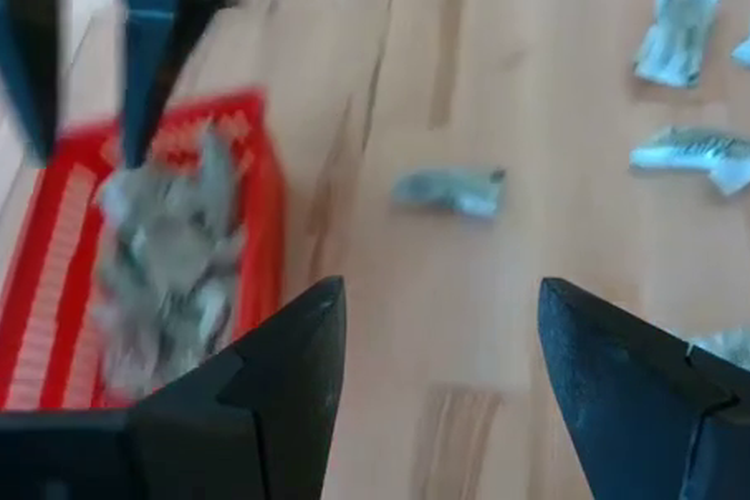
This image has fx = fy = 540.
Prompt: Calculate the tool-frame translation, excluding approach, that aligns the gripper with the crinkly wrapper at x=668, y=62. Report lengths in centimetres.
Response: right by 12.1 centimetres, up by 3.3 centimetres

Prompt: Must the end effector translate rightward to align with the red latticed basket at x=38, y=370? Answer yes or no.
Response: no

Prompt: In this picture, how far from the camera is the crinkly wrapper at x=668, y=62 in centimetres?
Response: about 25.8 centimetres

Prompt: distance from camera to the red latticed basket in centimetres?
Response: about 22.5 centimetres

Prompt: Give the up/down error between the gripper's forward axis and the red latticed basket, measured in the wrist camera view. Report lengths in centimetres.
Response: down by 8.7 centimetres

